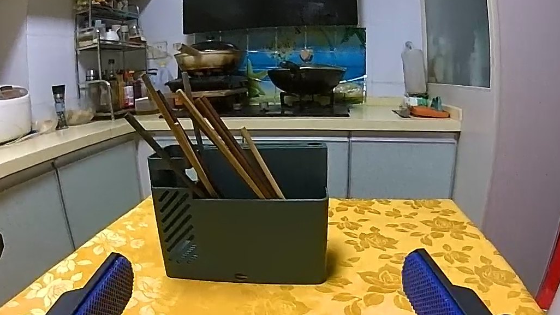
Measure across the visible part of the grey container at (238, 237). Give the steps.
Real size ~ 20.5 cm
Edge pixels: (155, 213), (327, 213)
Size in the image = 327 - 155 = 172 px
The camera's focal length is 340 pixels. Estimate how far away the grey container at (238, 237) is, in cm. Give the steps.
Depth = focal length * real size / size in the image = 340 * 20.5 / 172 = 40.5 cm
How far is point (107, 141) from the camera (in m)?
1.082
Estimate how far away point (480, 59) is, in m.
0.820
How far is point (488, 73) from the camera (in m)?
0.771
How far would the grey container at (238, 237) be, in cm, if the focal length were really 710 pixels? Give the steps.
Depth = focal length * real size / size in the image = 710 * 20.5 / 172 = 84.6 cm
